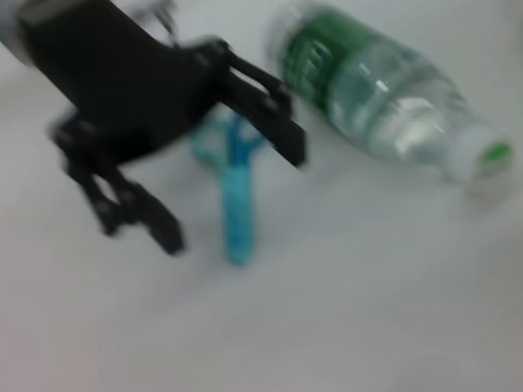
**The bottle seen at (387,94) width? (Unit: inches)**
2.4 in wide.

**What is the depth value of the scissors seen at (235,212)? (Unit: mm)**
It's 448 mm away.

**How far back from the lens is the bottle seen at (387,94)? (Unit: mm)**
I'd estimate 418 mm.

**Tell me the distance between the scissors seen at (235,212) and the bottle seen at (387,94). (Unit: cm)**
It's about 11.0 cm.

